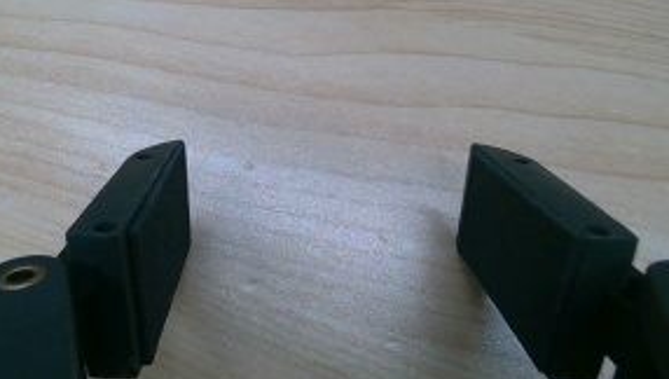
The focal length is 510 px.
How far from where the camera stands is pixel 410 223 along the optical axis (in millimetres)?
116

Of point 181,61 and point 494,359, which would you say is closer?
point 494,359

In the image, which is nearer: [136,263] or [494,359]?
[136,263]

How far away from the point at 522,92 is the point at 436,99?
23 millimetres

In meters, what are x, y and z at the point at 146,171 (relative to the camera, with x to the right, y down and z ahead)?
(-0.031, -0.003, 0.081)

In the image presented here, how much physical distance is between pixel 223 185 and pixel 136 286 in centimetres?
4.9

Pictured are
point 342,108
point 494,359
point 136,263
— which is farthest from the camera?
point 342,108

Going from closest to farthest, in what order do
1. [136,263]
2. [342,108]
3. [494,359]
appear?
[136,263] < [494,359] < [342,108]

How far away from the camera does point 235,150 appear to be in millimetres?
118

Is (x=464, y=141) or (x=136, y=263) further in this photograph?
(x=464, y=141)

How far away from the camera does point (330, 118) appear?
0.12 m

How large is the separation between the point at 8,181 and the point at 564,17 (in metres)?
0.15

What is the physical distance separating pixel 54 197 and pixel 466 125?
9.8 centimetres

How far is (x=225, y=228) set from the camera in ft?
0.36

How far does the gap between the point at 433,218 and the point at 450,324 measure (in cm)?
2.3

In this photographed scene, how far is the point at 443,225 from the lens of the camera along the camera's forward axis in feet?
0.38

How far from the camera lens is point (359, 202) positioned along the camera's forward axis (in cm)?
11.6

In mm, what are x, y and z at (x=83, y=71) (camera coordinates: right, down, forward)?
(-64, -30, 123)

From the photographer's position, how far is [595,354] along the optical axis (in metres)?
0.08

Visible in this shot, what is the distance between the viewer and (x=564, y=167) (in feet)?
0.41

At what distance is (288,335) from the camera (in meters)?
0.10

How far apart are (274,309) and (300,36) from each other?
2.86 inches

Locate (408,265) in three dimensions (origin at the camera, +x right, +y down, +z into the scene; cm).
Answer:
(1.5, 1.6, 11.2)
